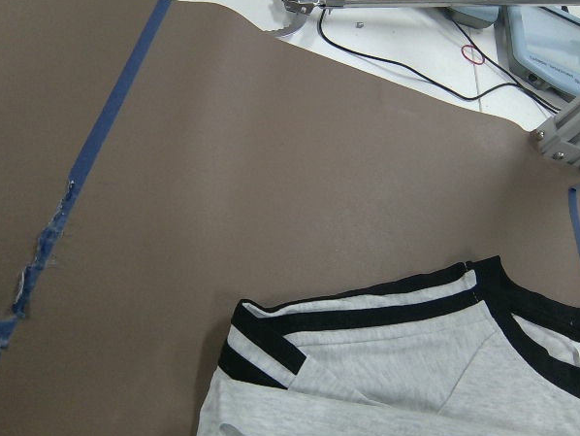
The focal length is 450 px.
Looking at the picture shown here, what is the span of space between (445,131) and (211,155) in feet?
0.726

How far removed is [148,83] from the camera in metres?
0.334

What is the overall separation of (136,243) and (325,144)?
0.547 ft

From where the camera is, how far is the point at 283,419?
0.240m

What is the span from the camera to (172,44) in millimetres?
362

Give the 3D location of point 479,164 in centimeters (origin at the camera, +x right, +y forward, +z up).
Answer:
(16.9, 40.4, 4.8)

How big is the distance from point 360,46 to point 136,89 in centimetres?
39.2

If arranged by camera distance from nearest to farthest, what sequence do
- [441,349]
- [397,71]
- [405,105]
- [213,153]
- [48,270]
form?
[48,270]
[441,349]
[213,153]
[405,105]
[397,71]

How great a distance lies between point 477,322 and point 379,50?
0.447 meters

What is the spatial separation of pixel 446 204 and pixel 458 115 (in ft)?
0.372

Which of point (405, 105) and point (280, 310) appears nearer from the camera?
point (280, 310)

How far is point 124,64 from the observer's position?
336 mm

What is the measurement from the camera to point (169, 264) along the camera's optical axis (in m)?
0.268

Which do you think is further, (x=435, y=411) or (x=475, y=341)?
(x=475, y=341)

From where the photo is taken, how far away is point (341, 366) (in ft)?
0.886

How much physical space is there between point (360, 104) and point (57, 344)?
29.5 centimetres

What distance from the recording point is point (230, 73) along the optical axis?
36.5cm

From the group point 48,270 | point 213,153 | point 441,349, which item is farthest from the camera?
point 213,153

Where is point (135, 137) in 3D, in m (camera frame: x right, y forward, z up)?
(-0.105, 0.306, 0.055)

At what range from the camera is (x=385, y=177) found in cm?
36.0

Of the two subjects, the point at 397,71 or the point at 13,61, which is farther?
the point at 397,71

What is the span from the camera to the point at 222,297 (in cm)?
26.8

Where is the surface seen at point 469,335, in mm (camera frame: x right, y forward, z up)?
(123, 308, -81)
